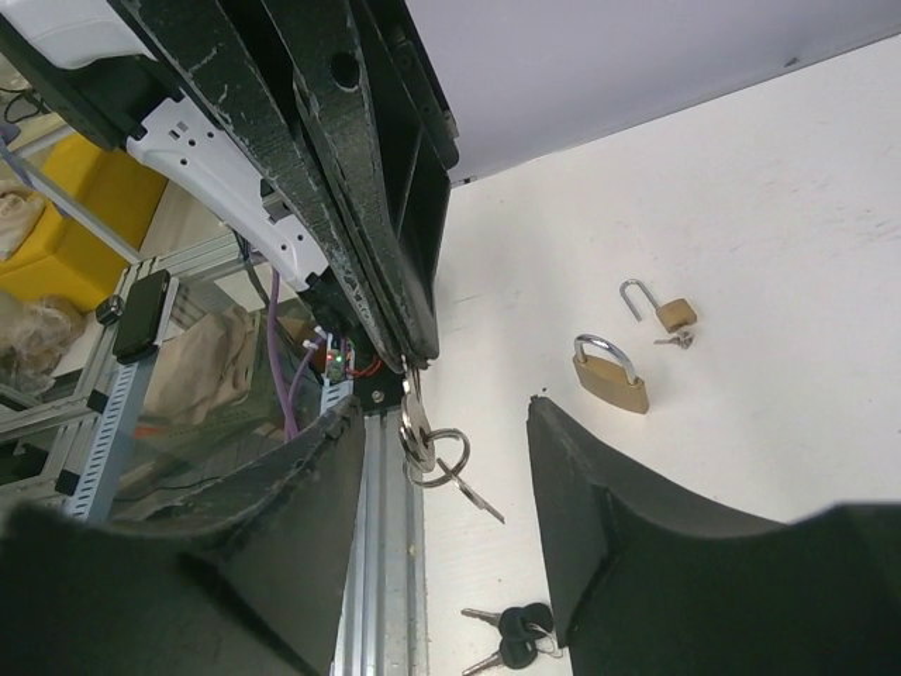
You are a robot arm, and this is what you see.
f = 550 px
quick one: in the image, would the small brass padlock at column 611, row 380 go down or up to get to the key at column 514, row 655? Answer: down
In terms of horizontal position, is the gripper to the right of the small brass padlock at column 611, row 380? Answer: no
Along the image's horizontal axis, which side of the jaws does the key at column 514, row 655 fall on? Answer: right
